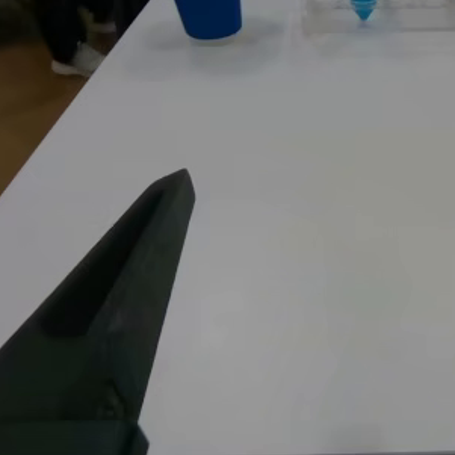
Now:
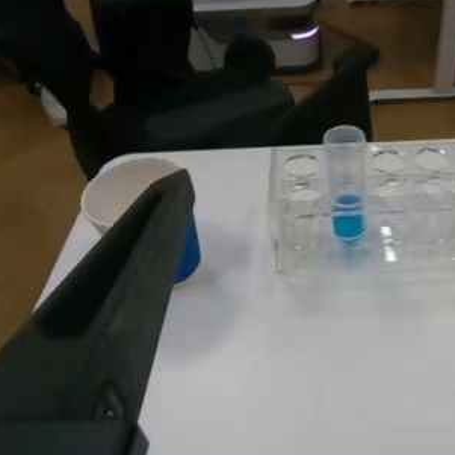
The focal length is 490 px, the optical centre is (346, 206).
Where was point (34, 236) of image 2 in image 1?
hidden
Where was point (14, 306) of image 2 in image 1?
hidden
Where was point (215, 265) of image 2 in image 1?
[253, 34]
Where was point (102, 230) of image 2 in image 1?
out of view
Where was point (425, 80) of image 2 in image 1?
hidden
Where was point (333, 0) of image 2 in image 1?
out of view
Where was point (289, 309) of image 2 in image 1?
[315, 47]
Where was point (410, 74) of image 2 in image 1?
hidden
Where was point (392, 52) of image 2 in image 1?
hidden
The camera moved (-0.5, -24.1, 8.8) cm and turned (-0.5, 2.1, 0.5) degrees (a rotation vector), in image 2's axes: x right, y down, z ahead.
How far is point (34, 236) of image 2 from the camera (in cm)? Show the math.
In image 1: hidden, so can't triangulate
Depth ~ 142.2 cm
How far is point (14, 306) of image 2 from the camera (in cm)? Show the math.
In image 1: hidden, so can't triangulate
Depth ~ 124.8 cm
